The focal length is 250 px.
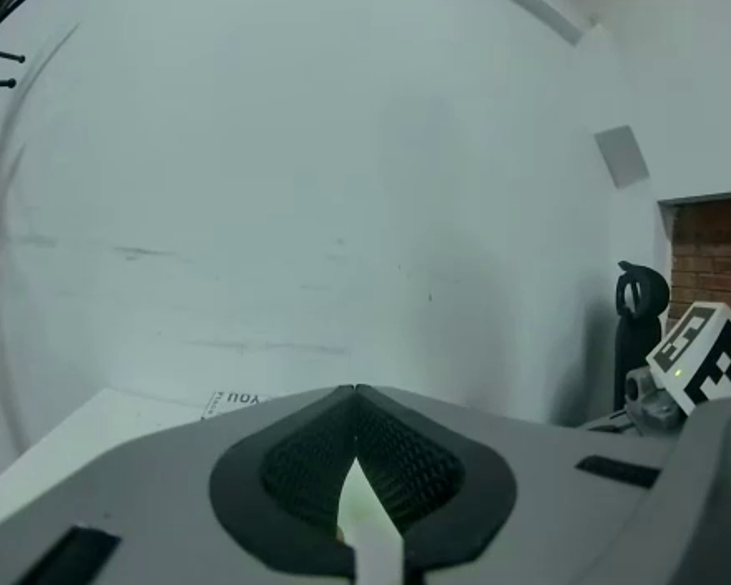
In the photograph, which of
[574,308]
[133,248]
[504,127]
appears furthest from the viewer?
[574,308]

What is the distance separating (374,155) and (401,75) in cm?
22.3

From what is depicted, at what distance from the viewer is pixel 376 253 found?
0.480 metres

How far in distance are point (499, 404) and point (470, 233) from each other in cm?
47.1

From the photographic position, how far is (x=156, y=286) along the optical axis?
0.374 meters

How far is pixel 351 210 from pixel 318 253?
0.104m

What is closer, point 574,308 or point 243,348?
point 243,348

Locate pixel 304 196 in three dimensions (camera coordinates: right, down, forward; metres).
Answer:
(-0.110, -0.174, 0.427)

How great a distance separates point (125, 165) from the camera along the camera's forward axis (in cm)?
31.9

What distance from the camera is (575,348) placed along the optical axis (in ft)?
2.356

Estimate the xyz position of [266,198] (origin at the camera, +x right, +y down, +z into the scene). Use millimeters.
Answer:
(-177, -167, 409)

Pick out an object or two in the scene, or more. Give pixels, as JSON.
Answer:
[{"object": "folder", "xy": [376, 550]}]

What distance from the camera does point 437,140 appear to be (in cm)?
48.5

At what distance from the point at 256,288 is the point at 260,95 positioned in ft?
1.235

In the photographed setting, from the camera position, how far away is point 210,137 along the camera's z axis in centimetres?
36.0

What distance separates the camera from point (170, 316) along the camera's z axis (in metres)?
0.388

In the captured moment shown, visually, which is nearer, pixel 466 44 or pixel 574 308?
pixel 466 44

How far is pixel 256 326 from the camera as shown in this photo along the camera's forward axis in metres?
0.436
